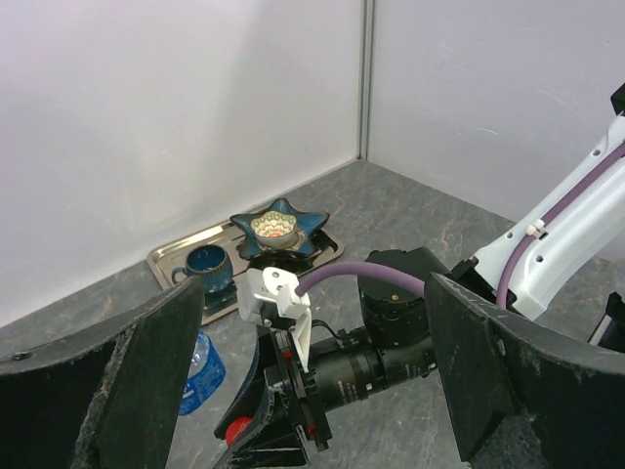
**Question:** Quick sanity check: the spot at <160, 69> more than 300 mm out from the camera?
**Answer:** yes

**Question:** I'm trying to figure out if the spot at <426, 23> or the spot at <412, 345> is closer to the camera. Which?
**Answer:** the spot at <412, 345>

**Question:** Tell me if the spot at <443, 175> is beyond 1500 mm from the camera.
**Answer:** no

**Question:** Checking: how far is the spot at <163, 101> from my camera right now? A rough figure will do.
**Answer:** 719 mm

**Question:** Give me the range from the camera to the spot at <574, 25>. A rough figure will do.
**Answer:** 671 mm

